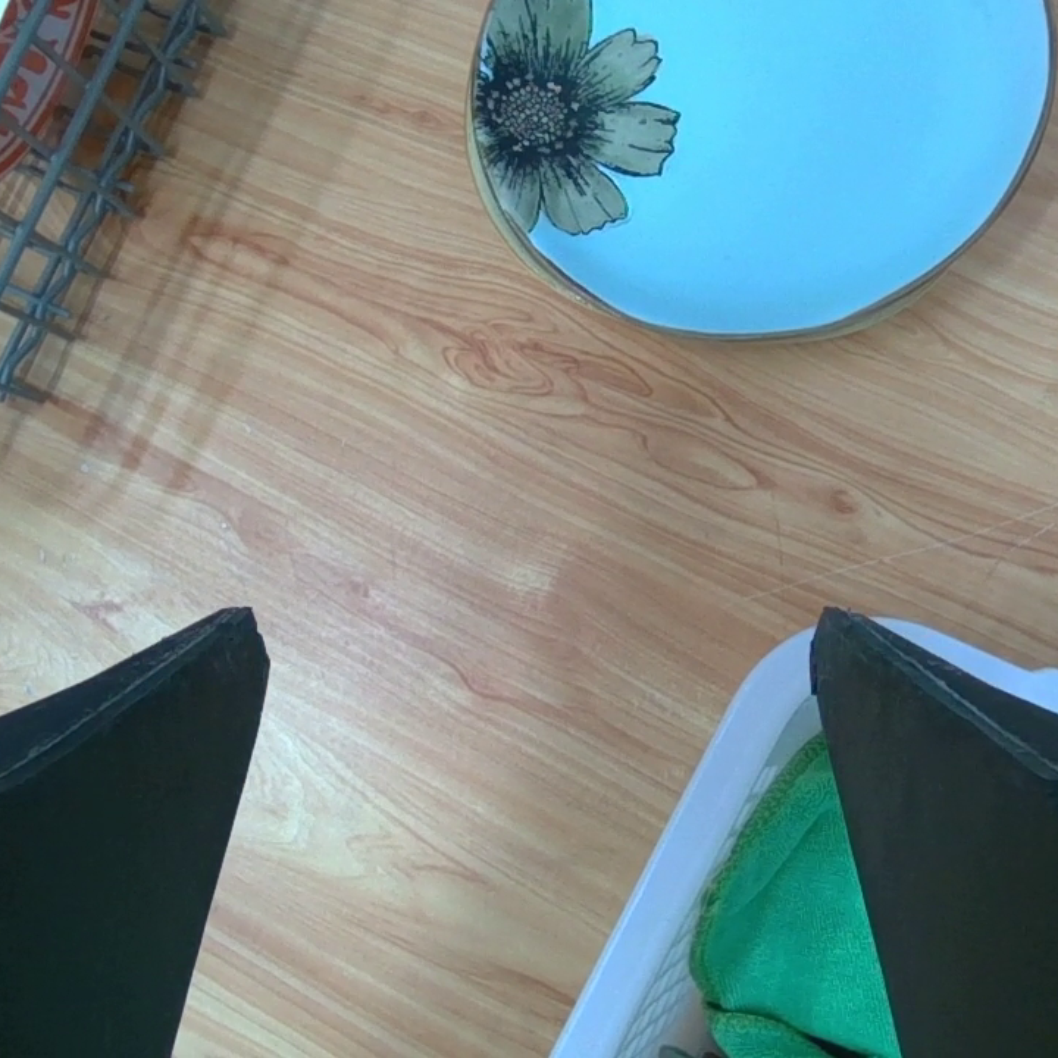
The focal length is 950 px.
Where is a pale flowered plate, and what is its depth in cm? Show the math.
Location: (750, 159)
Opposite edges: (473, 168), (1026, 168)
Size in pixels = 1026 − 473 = 553 px
Real size ≈ 18.6 cm
Distance = focal length × real size ÷ size in pixels = 950 × 18.6 ÷ 553 = 32.0 cm
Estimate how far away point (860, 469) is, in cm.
34.0
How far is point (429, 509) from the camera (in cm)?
36.7
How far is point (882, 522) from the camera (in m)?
0.337
